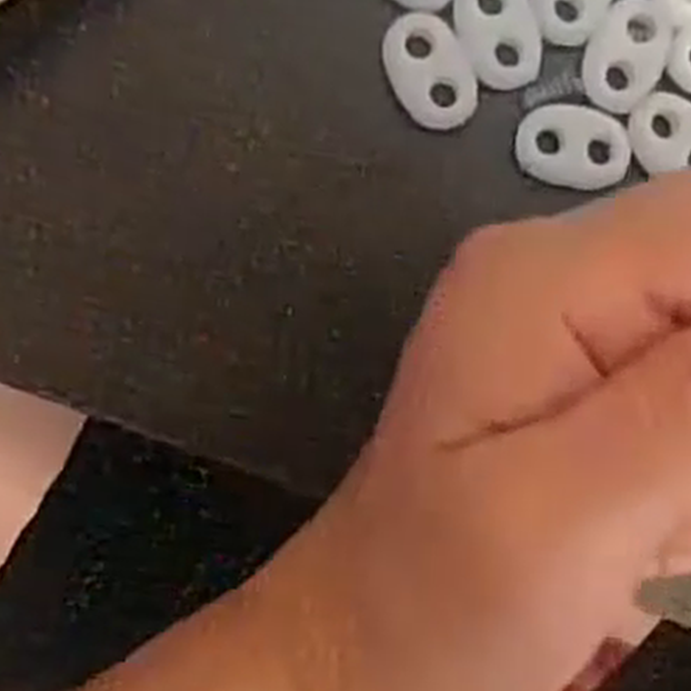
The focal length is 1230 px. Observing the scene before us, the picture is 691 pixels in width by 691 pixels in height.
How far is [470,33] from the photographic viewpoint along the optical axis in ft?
0.783

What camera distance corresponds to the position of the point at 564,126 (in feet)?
0.788

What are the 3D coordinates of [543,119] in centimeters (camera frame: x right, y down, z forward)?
(3.9, -4.4, 24.0)

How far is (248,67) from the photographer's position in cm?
24.1

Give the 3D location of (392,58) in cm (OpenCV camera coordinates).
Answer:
(1.0, -5.5, 23.9)

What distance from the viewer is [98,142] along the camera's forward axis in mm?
238

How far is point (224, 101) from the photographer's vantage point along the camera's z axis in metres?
0.242

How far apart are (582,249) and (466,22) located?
0.085 metres

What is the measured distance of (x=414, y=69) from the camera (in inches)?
9.39

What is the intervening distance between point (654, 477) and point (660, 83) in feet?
0.362

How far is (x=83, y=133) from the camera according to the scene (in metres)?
0.237

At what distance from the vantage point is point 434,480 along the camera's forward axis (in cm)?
17.0

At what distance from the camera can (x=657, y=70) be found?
23.9cm

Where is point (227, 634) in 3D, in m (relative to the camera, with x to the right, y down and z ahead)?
(-0.019, 0.048, 0.204)
